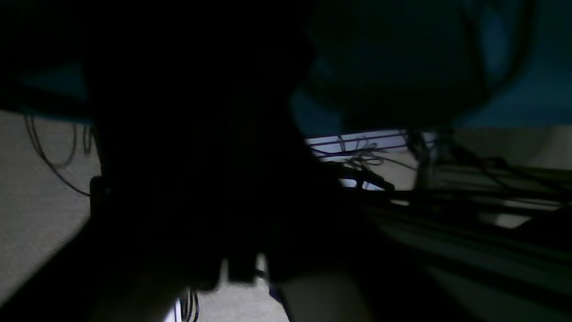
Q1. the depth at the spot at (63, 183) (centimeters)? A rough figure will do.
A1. about 79 cm

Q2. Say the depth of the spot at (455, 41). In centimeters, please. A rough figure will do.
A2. about 26 cm

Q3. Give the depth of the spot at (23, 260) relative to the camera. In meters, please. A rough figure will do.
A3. about 0.76 m

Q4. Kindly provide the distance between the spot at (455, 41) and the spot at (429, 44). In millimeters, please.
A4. about 19 mm

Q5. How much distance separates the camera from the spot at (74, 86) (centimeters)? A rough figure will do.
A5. about 15 cm

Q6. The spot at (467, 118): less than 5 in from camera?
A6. no

